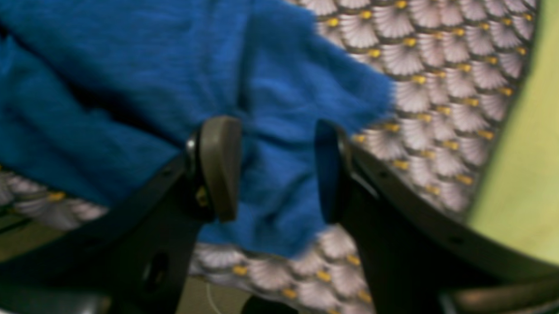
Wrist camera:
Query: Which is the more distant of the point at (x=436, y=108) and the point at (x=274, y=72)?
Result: The point at (x=436, y=108).
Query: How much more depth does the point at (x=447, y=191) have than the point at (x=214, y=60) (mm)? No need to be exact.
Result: 52 millimeters.
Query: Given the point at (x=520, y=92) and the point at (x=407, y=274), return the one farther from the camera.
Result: The point at (x=520, y=92).
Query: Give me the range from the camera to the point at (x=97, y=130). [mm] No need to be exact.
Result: 129 millimeters.
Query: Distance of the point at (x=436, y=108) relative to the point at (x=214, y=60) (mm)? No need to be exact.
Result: 167 millimeters.
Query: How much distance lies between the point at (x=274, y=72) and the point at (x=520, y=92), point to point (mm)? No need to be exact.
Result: 214 millimeters.
